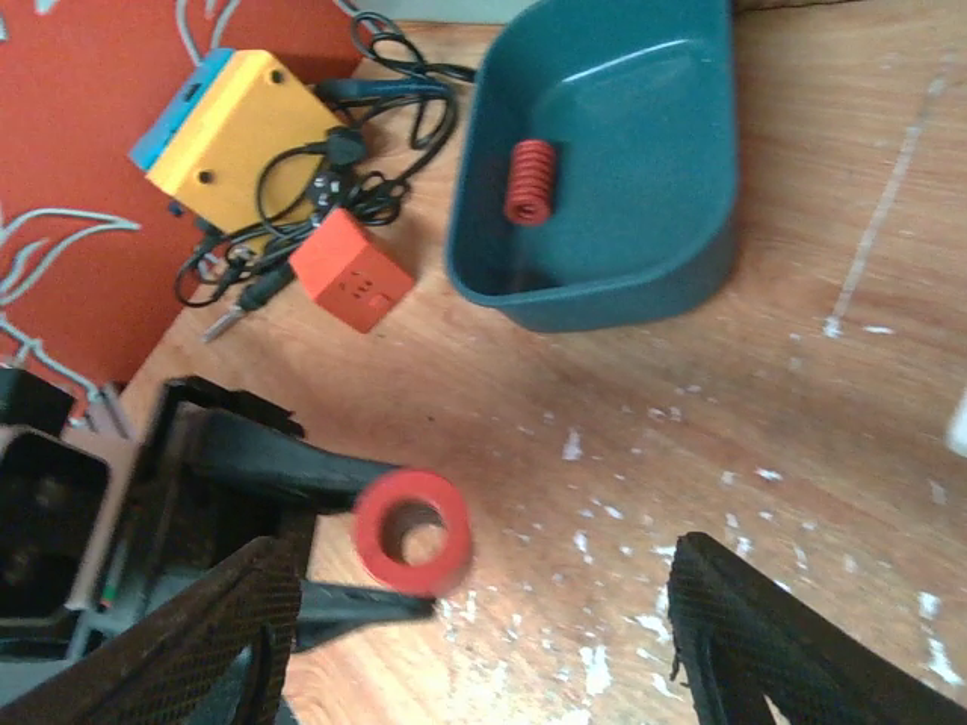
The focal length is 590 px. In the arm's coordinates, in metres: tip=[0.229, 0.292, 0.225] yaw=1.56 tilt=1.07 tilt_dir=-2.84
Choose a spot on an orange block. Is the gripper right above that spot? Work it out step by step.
Orange block: at (343, 272)
Spot straight below the gripper: (728, 643)
Offset right in the image ≈ -0.202 m
Offset up in the image ≈ 0.237 m
Image right, in the arm's axes = (cos(yaw), sin(yaw)) = (cos(1.56), sin(1.56)) = (0.011, 1.000)
Image up, in the arm's axes = (-sin(yaw), cos(yaw)) = (-1.000, 0.011)
Move = offset right × image right + offset up × image up = -0.202 × (0.011, 1.000) + 0.237 × (-1.000, 0.011) = (-0.239, -0.199) m
Goal = tip + move = (0.229, 0.292) + (-0.239, -0.199) = (-0.010, 0.093) m
Length of the move = √((-0.239)² + (-0.199)²) = 0.311 m
Lined up (within 0.02 m)? 0.311 ≥ 0.02, so no
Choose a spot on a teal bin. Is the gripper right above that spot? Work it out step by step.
Teal bin: at (623, 82)
Spot straight below the gripper: (728, 643)
Offset right in the image ≈ 0.000 m
Offset up in the image ≈ 0.362 m
Image right, in the arm's axes = (cos(yaw), sin(yaw)) = (cos(1.56), sin(1.56)) = (0.011, 1.000)
Image up, in the arm's axes = (-sin(yaw), cos(yaw)) = (-1.000, 0.011)
Move = offset right × image right + offset up × image up = 0.000 × (0.011, 1.000) + 0.362 × (-1.000, 0.011) = (-0.362, 0.004) m
Goal = tip + move = (0.229, 0.292) + (-0.362, 0.004) = (-0.133, 0.296) m
Length of the move = √((-0.362)² + 0.004²) = 0.362 m
Lined up (within 0.02 m)? 0.362 ≥ 0.02, so no
